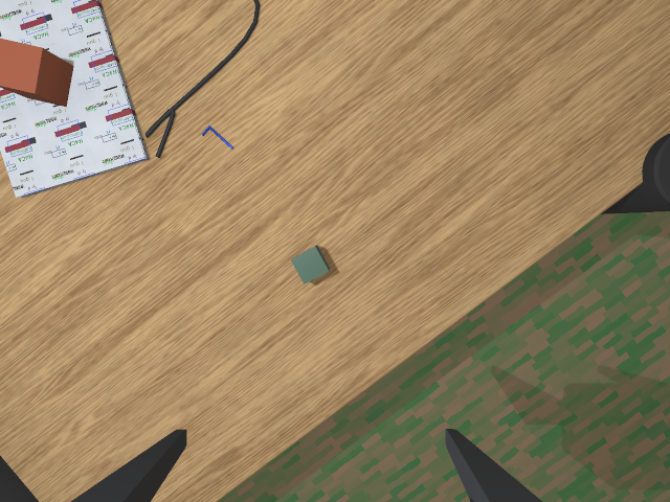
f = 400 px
**Question:** Tell me how far into the scene the cube at (310, 265) sits, measured from the camera.
**Answer:** 439 millimeters

**Question:** For the book at (91, 110) and the surface at (572, 295), which is farther from the camera?
**Answer:** the surface at (572, 295)

**Question:** Now determine: the surface at (198, 463) or the surface at (542, 481), which is farther from the camera?
**Answer:** the surface at (542, 481)

**Question:** I'd like the distance from the camera to the hex key at (218, 135).
**Answer:** 461 millimeters

**Question:** Taking the surface at (527, 243) as the reference, how far behind it is the surface at (578, 493) in depth?
**Answer:** 685 millimeters

**Question:** Give me the depth of the surface at (493, 41).
**Answer:** 449 millimeters

